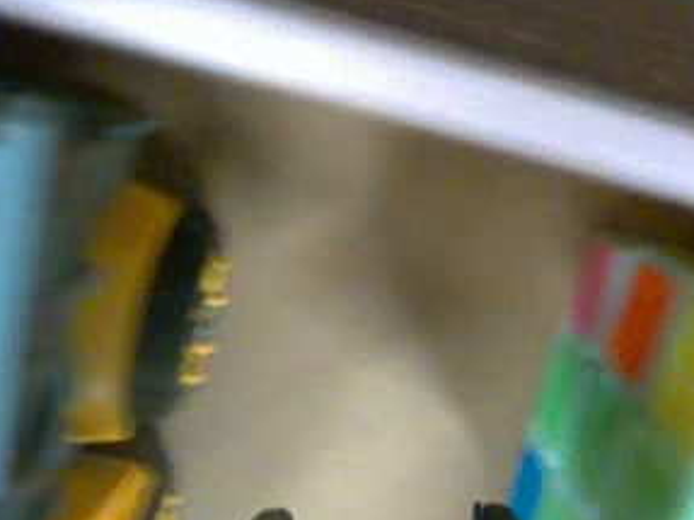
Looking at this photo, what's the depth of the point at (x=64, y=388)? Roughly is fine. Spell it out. nine centimetres
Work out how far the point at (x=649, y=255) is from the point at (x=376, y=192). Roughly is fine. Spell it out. five centimetres
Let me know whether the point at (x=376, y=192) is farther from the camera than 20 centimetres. no
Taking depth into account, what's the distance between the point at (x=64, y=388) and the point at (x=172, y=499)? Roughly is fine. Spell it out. six centimetres
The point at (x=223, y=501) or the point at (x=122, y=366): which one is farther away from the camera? the point at (x=223, y=501)
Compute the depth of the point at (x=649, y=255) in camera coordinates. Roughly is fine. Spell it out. eleven centimetres
